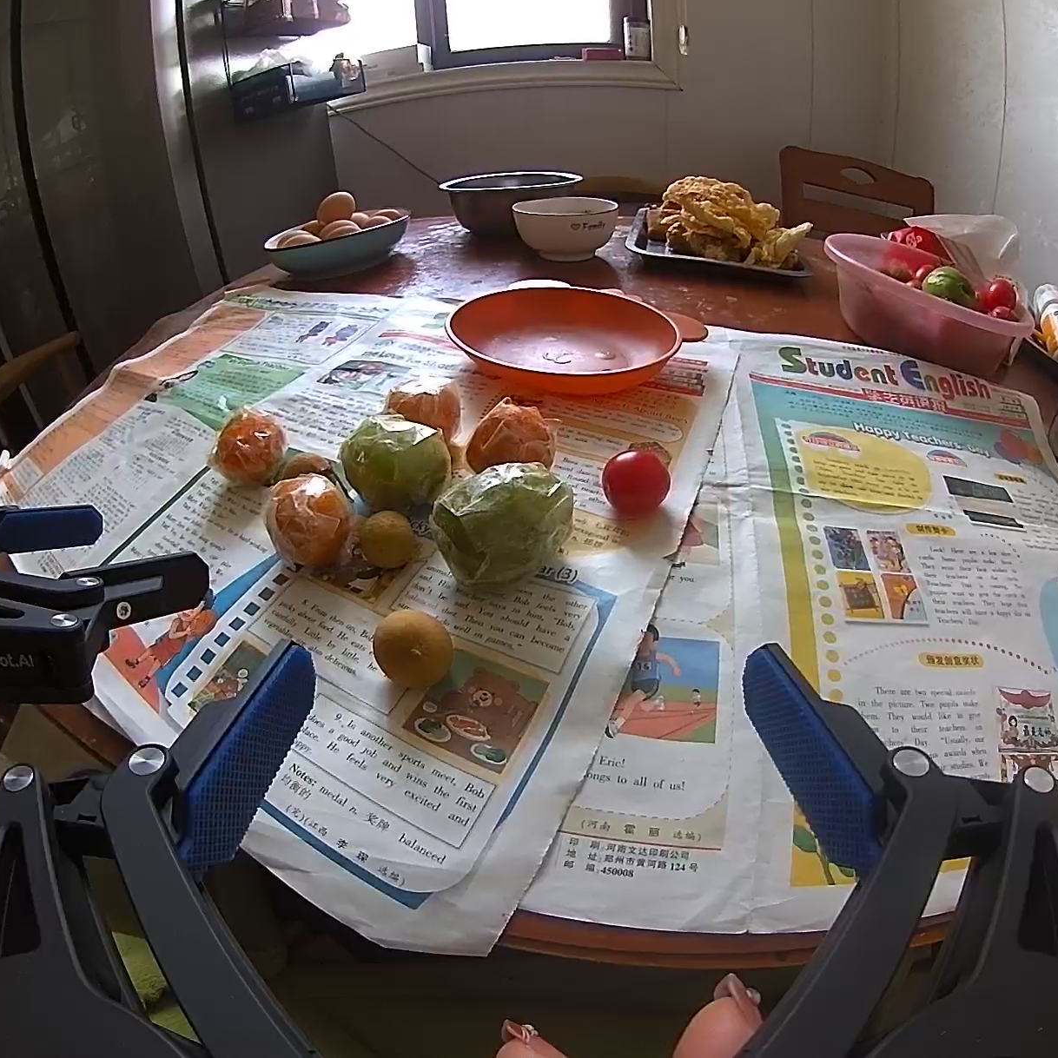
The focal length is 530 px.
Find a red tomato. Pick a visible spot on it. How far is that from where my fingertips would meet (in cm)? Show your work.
Where the fingertips would meet: at (531, 649), depth ≈ 12.9 cm
Red tomato: at (632, 479), depth ≈ 22.1 cm
Forward = object depth − fingertip depth = 22.1 − 12.9 = 9.2 cm
Right of the fingertips ≈ 4.3 cm
Down from the fingertips ≈ -4.6 cm
Distance = √(forward² + right² + down²) = √(9.2² + 4.3² + (-4.6)²) = 11.1 cm
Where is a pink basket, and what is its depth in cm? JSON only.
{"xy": [898, 319], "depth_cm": 31.8}
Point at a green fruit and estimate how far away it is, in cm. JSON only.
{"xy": [947, 283], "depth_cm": 28.8}
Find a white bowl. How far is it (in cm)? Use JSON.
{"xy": [565, 228], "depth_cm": 48.4}
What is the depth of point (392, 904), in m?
0.116
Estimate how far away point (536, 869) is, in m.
0.126
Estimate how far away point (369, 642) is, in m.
0.190
